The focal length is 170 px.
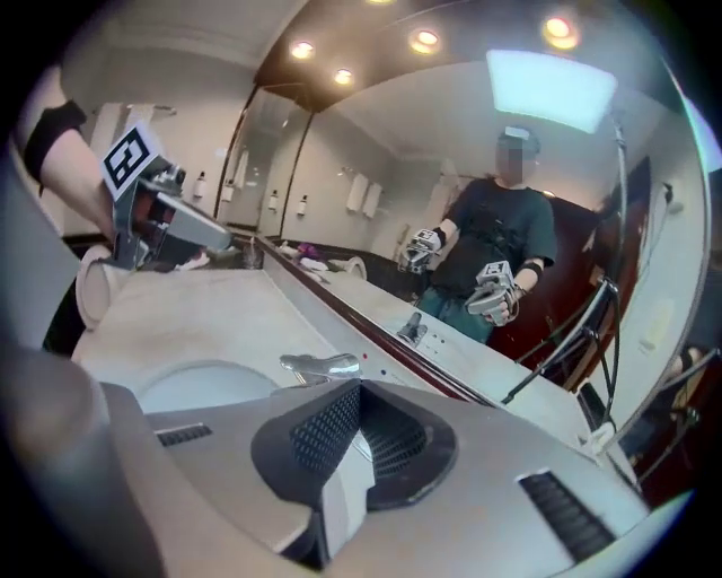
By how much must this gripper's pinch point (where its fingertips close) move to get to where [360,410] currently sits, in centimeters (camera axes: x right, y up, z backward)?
(0.5, -2.5, 0.8)

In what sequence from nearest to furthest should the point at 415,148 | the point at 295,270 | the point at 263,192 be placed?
1. the point at 295,270
2. the point at 263,192
3. the point at 415,148

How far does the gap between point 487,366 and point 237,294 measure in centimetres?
94.7

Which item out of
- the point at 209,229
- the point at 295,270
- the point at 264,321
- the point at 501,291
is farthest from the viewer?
the point at 295,270

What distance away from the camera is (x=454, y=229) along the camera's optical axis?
2.430ft

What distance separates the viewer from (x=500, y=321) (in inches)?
14.07

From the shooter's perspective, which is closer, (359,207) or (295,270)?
(295,270)

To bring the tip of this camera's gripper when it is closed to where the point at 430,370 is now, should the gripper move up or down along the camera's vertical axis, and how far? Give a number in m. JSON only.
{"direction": "down", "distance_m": 0.074}

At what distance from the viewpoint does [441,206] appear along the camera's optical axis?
1.744 metres

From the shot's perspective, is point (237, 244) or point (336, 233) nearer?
point (237, 244)

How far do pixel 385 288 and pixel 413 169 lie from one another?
1.412 meters

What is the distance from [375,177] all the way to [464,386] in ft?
6.383

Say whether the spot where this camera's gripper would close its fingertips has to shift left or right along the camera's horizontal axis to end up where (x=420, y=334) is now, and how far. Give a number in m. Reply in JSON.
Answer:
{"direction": "right", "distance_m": 0.157}

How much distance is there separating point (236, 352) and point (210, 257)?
705mm

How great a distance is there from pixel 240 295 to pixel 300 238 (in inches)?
41.18

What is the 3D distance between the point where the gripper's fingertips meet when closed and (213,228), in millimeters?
207

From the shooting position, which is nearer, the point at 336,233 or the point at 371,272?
the point at 336,233

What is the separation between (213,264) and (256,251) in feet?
0.744

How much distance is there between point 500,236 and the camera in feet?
1.928

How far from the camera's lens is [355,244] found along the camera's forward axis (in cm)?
188.8

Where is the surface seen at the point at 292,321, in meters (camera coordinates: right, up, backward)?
(-0.208, -0.088, -0.482)

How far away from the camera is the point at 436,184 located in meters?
1.510

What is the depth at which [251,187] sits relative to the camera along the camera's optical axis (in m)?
1.026

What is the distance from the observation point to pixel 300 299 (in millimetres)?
519

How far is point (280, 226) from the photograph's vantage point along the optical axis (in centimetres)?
127.6

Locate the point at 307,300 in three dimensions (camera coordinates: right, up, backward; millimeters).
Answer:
(-164, -27, -490)

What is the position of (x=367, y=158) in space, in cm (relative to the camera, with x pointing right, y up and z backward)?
(4.5, 134.0, -145.7)
